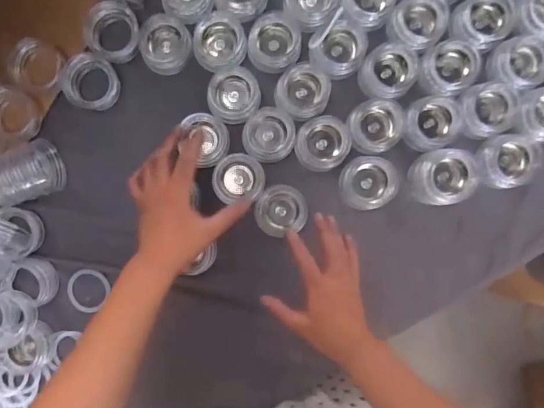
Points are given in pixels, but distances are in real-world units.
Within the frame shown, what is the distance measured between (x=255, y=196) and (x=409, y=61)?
241mm

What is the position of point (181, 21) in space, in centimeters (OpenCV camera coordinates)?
(-11.0, -22.0, 49.2)

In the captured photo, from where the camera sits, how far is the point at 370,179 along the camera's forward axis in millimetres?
517

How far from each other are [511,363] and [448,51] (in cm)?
100.6

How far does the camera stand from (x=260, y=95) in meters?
0.506

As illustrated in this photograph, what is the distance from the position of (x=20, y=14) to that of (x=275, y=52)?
12.60 inches

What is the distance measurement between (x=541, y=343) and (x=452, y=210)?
0.855m

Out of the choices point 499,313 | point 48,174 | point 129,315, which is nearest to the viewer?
point 129,315

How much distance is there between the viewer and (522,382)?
1.169m

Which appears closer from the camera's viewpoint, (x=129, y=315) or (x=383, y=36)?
(x=129, y=315)

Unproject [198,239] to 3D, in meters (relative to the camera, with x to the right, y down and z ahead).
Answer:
(-0.075, 0.035, 0.400)

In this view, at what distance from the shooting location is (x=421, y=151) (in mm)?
522

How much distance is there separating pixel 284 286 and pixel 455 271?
0.678ft

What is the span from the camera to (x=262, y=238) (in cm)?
51.8

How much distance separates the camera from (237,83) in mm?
498

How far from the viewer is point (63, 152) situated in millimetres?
508

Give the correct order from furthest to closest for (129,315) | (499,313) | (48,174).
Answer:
(499,313) → (48,174) → (129,315)

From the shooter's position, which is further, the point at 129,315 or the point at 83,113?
the point at 83,113

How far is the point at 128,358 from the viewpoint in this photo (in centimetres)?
34.6

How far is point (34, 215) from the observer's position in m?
0.490

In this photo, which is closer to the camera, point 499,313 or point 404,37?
point 404,37

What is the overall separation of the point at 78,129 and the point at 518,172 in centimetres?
54.8

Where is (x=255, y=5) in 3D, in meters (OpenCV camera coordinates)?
(-0.022, -0.239, 0.502)
